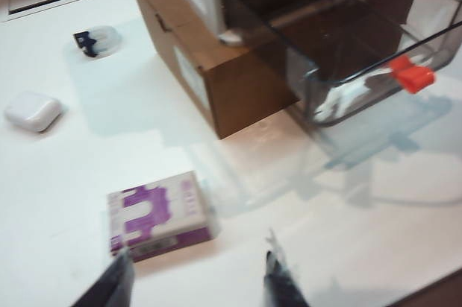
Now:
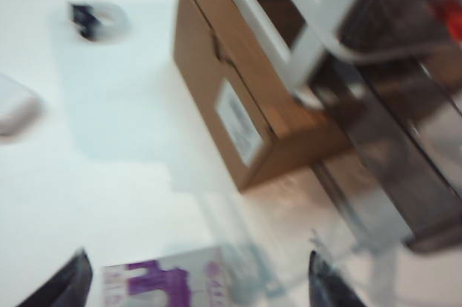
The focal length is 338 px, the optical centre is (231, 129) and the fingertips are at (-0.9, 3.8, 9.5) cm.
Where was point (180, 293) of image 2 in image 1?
[160, 202]
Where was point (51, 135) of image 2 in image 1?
[73, 125]
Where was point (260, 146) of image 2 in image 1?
[205, 86]
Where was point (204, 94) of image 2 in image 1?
[176, 69]
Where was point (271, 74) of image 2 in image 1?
[203, 30]
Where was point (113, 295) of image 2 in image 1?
[113, 209]
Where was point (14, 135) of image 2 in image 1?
[48, 131]
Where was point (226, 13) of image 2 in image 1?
out of view
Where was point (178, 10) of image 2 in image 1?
[140, 9]
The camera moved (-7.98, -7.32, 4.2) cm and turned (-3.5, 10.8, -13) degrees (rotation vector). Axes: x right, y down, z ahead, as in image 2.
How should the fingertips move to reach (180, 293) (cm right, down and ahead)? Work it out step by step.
In image 1: (160, 202)
Lens distortion: small
Without the rotation = (160, 202) rotated by (3.5, -10.8, 13) degrees = (78, 159)
Disparity in y = 159 - 293 = -134 px
Pixels from centre = 159 - 129 = 30 px
Depth = (focal length × move down - pixels from centre × move ahead) / disparity = (338 × (-7.32) - 30 × 4.2) / (-134) = (-2474.16 - 126) / (-134) = -2600.16 / (-134) = 19.4 cm
Right of the camera = (x - centre x) × depth / focal length = (180 - 231) × 19.4 / 338 = -2.9 cm
Down from the camera = (y - centre y) × depth / focal length = (293 - 129) × 19.4 / 338 = 9.4 cm
From the fingertips = (right, down, depth) - fingertips = (-2.9, 9.4, 19.4) - (-0.9, 3.8, 9.5) = (-2.0, 5.6, 9.9) cm
Between the fingers? no
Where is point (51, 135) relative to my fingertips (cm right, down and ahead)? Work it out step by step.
In image 1: (73, 125)
Lens distortion: small
Without the rotation = (73, 125) rotated by (3.5, -10.8, 13) degrees = (-6, 55)
Disparity in y = 55 - 135 = -80 px
Pixels from centre = 55 - 129 = -74 px
Depth = (focal length × move down - pixels from centre × move ahead) / disparity = (338 × (-7.32) - (-74) × 4.2) / (-80) = (-2474.16 - (-310.8)) / (-80) = -2163.36 / (-80) = 27.0 cm
Right of the camera = (x - centre x) × depth / focal length = (51 - 231) × 27.0 / 338 = -14.4 cm
Down from the camera = (y - centre y) × depth / focal length = (135 - 129) × 27.0 / 338 = 0.5 cm
From the fingertips = (right, down, depth) - fingertips = (-14.4, 0.5, 27.0) - (-0.9, 3.8, 9.5) = (-13.5, -3.3, 17.5) cm
Between the fingers? no
